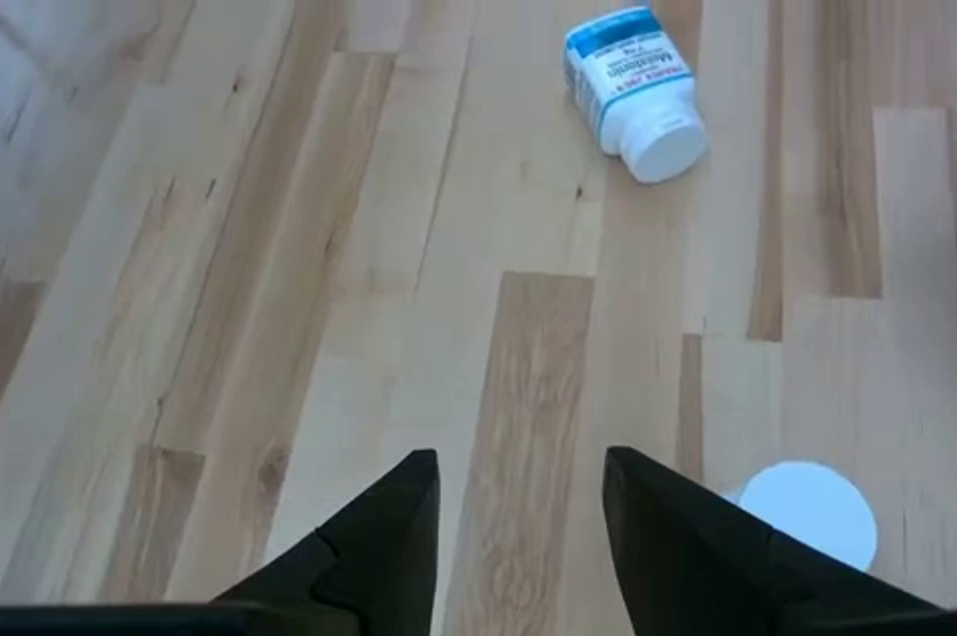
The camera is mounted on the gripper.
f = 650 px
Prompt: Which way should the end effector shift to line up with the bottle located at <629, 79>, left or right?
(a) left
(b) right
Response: b

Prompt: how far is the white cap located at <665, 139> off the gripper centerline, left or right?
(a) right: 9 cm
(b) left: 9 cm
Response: a

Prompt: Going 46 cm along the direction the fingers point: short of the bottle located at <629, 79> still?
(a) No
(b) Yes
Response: a

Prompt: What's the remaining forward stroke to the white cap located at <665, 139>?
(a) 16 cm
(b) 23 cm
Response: b

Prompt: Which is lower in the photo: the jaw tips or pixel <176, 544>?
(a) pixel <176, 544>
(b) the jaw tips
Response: a

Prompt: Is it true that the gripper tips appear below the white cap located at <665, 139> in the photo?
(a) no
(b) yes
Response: b

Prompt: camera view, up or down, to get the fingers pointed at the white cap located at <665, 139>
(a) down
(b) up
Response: b

